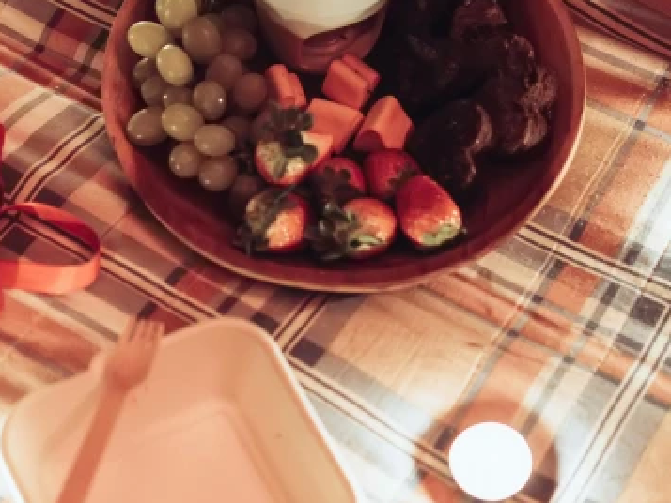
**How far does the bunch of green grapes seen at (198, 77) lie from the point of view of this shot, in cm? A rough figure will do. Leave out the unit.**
82

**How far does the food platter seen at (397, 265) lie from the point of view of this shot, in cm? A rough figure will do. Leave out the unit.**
78

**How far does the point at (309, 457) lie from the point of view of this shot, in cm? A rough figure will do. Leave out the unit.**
71

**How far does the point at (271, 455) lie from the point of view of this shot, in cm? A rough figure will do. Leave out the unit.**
73

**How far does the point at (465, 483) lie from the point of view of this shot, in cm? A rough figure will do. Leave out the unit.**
76

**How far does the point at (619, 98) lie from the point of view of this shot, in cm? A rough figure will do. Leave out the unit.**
87

